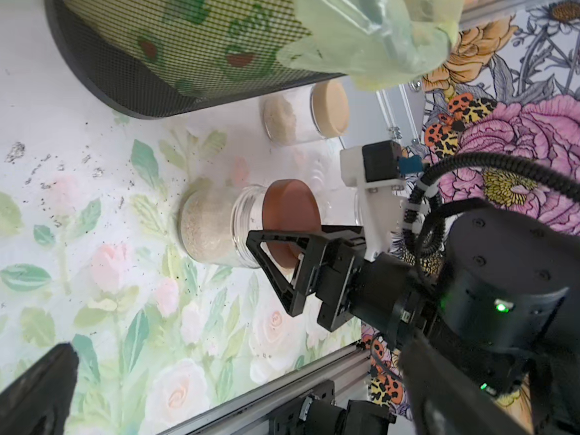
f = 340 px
**Whether the reddish-brown lid is to the gripper's right. Return a boolean.**
True

**How far ahead, along the approach direction, is the jar seen at (222, 213) from the gripper fingers?**
Approximately 22.3cm.

**In the approach direction, what's the distance between the fingertips and the reddish-brown lid?**
Approximately 21.0cm.

**How much do the fingers need to go left or right to get in line with the jar seen at (222, 213)?**
Left by 2.1cm.

